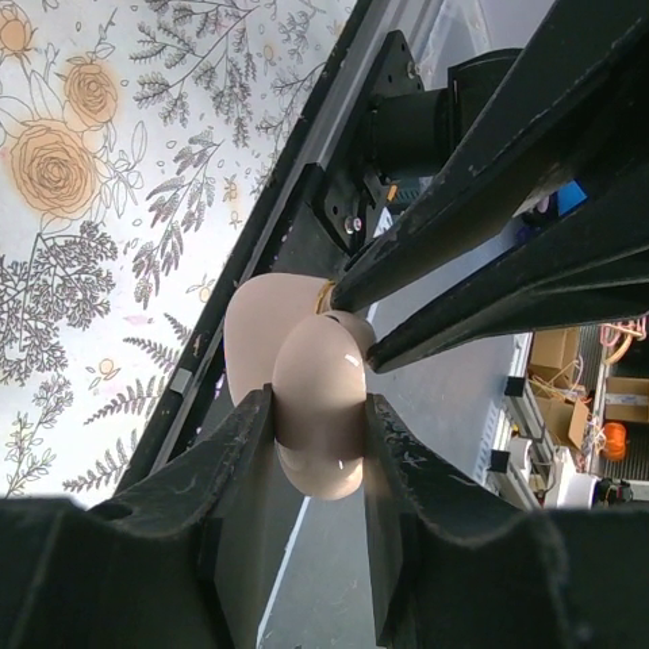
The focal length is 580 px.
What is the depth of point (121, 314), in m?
0.280
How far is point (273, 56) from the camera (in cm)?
36.7
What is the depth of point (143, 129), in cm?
28.6
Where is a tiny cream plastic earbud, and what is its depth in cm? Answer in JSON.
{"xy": [319, 368], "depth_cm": 13.1}
